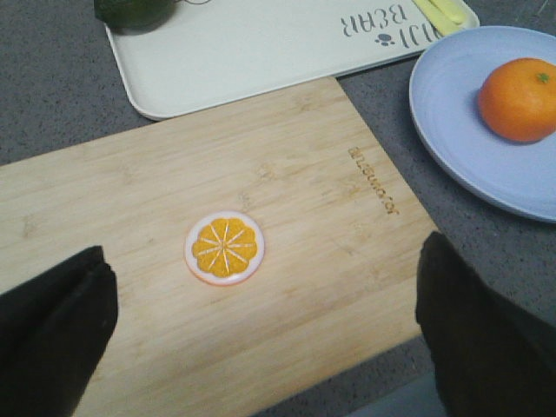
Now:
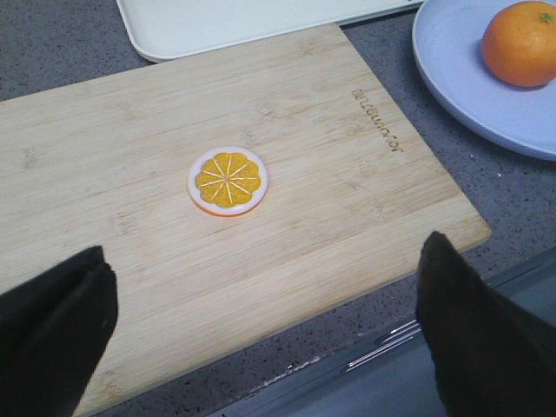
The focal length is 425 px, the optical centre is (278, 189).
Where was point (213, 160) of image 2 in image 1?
[210, 226]
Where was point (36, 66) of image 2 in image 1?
[36, 124]
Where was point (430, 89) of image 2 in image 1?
[425, 147]
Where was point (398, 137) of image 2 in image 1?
[393, 198]
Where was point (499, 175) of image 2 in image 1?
[494, 234]
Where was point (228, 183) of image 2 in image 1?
[225, 251]
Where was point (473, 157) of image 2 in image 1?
[468, 215]
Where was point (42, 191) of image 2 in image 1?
[41, 262]
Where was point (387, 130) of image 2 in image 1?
[382, 191]
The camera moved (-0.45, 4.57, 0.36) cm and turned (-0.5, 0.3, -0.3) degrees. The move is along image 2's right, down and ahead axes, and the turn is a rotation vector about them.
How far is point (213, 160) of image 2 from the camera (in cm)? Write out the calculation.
In image 1: (210, 226)
Lens distortion: small
Without the rotation = (210, 226) rotated by (0.5, -0.3, 0.3) degrees = (208, 222)
Parallax in y = 222 − 160 = 62 px
Pixels from centre = 222 − 189 = 33 px
Depth = (focal length × move down − pixels from centre × move ahead) / parallax = (425 × 4.57 − 33 × 0.36) / 62 = (1942.25 − 11.88) / 62 = 1930.37 / 62 = 31.1 cm
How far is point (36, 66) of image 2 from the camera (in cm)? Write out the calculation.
In image 1: (36, 124)
Lens distortion: small
Without the rotation = (36, 124) rotated by (0.5, -0.3, 0.3) degrees = (33, 119)
Parallax in y = 119 − 66 = 53 px
Pixels from centre = 119 − 189 = -70 px
Depth = (focal length × move down − pixels from centre × move ahead) / parallax = (425 × 4.57 − (-70) × 0.36) / 53 = (1942.25 − (-25.2)) / 53 = 1967.45 / 53 = 37.1 cm
